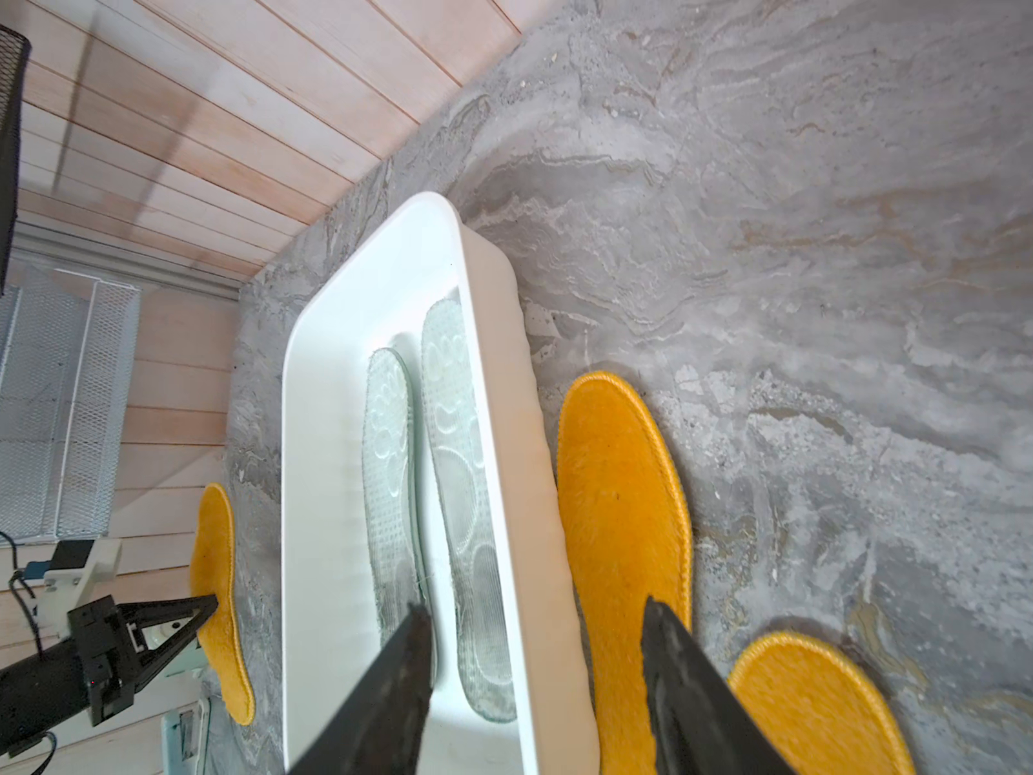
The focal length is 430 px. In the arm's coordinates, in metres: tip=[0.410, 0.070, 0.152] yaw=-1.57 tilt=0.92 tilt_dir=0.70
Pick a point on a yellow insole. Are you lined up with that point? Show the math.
Yellow insole: pixel (620, 493)
Where the gripper would land if lowered straight down: (739, 549)
Offset right in the picture ≈ -0.056 m
Offset up in the picture ≈ 0.022 m
Picture right, in the arm's axes = (cos(yaw), sin(yaw)) = (cos(-1.57), sin(-1.57)) = (0.001, -1.000)
Picture up, in the arm's axes = (-sin(yaw), cos(yaw)) = (1.000, 0.001)
Move = offset right × picture right + offset up × picture up = -0.056 × (0.001, -1.000) + 0.022 × (1.000, 0.001) = (0.022, 0.056) m
Target = tip + move = (0.410, 0.070) + (0.022, 0.056) = (0.432, 0.126) m
Distance to move = √(0.022² + 0.056²) = 0.060 m
Lined up (within 0.02 m)? 0.060 ≥ 0.02, so no
